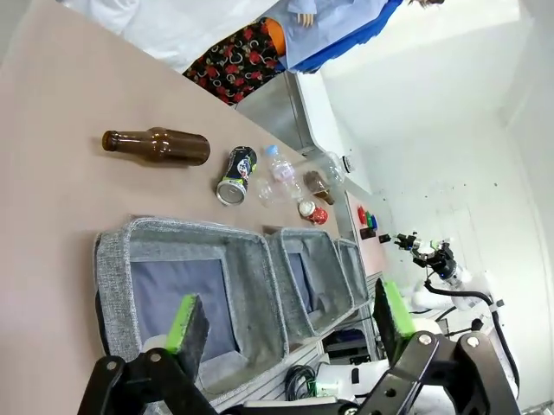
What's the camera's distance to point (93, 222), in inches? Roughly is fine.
Looks like 13 in.
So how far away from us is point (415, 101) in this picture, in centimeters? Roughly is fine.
Roughly 271 cm from the viewpoint.
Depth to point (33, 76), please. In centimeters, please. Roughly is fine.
That's 28 cm.
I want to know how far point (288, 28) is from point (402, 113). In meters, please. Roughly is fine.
I'd say 2.20 m.
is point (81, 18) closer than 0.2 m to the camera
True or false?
false
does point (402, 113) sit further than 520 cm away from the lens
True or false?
false
